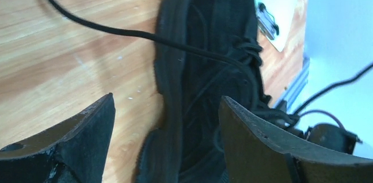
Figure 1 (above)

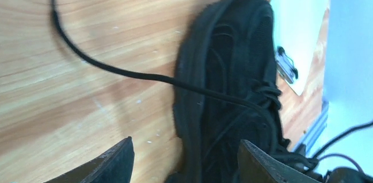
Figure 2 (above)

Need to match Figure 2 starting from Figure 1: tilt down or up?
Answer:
up
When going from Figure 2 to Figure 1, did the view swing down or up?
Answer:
down
